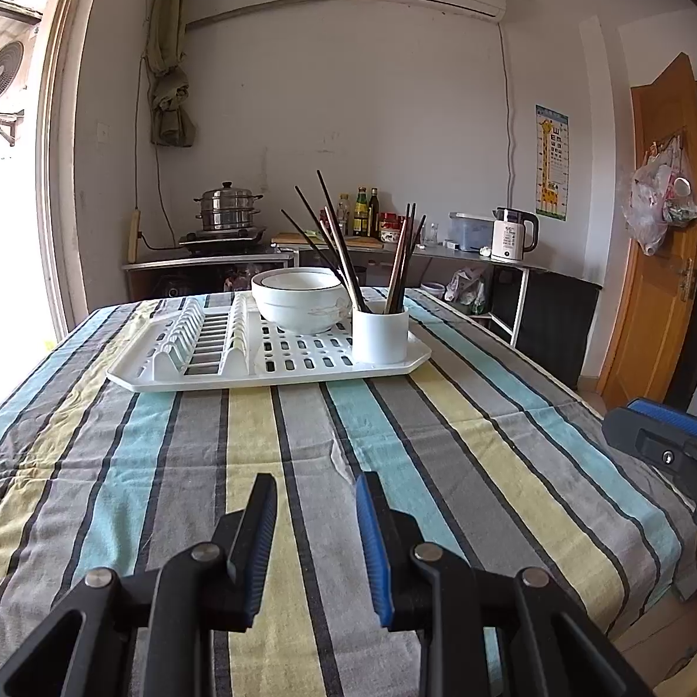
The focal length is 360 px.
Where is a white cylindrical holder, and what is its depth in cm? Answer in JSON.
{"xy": [379, 337], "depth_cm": 39.6}
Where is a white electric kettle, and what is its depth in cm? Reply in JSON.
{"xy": [510, 247], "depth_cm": 126.3}
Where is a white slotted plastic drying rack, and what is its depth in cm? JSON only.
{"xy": [194, 348], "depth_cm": 46.1}
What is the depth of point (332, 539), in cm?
21.3
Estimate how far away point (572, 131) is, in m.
1.265
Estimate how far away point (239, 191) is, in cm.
135.3
